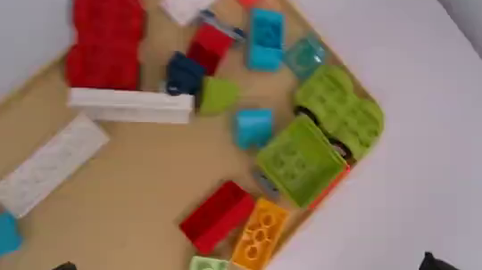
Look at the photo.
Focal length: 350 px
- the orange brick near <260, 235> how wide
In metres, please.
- About 0.036 metres across.
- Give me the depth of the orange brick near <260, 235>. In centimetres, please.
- The camera is 32.2 centimetres from the orange brick near <260, 235>.
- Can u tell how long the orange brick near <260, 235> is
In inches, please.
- Somewhere around 2.6 inches.
